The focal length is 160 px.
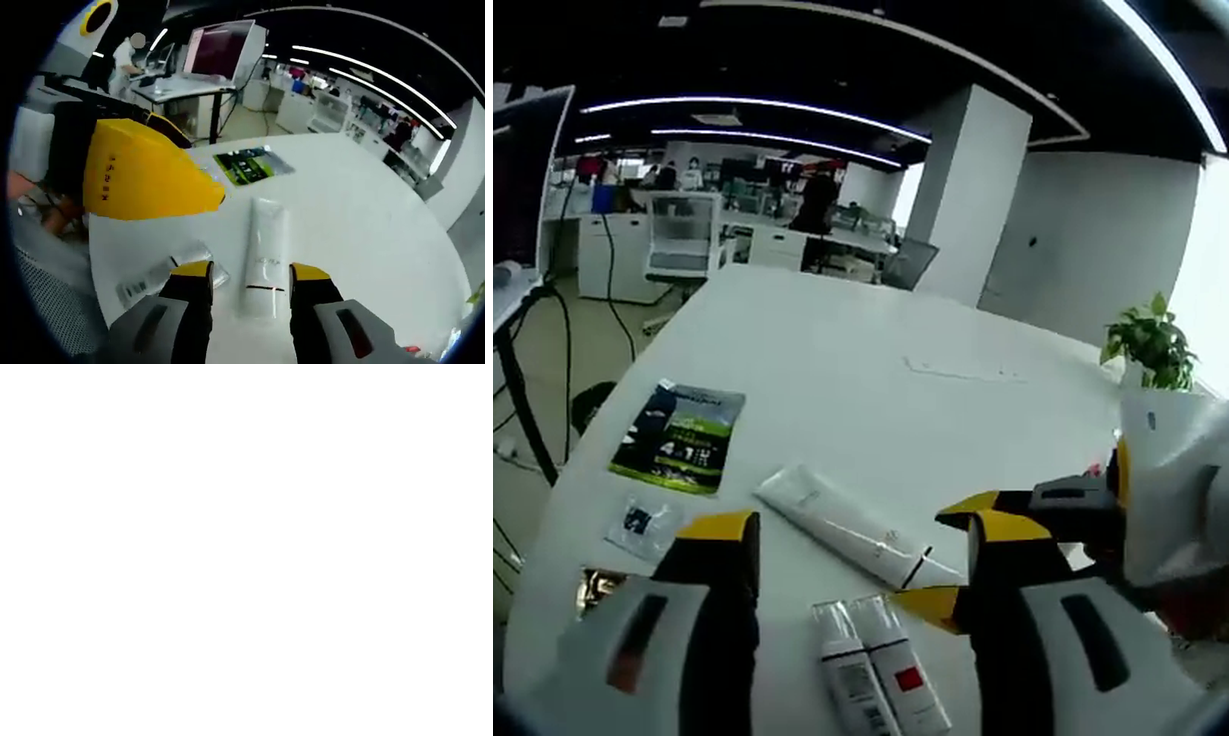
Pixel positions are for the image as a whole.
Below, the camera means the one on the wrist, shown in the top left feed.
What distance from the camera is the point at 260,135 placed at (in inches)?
92.33

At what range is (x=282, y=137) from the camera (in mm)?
526

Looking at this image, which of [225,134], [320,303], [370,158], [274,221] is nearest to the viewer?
[320,303]

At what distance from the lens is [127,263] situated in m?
0.142

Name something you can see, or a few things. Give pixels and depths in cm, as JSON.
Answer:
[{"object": "tube", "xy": [264, 257], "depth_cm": 17.3}, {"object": "bottles", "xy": [163, 274], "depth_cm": 12.8}]

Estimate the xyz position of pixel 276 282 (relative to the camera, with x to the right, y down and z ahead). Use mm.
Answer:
(26, 98, 148)

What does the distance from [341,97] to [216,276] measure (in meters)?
5.521

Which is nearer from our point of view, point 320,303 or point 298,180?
point 320,303

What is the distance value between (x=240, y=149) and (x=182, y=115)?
1.879 meters

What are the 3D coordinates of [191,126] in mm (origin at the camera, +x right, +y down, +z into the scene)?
(-747, -780, 1763)

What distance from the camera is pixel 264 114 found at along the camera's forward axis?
3281 mm

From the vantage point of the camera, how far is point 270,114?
3355mm

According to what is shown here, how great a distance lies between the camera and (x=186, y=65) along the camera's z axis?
1.607 ft

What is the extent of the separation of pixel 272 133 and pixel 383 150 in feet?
5.720

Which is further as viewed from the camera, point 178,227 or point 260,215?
point 260,215

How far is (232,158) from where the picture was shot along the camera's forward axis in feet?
1.162

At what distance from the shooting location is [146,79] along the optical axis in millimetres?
383

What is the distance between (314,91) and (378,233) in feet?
9.024
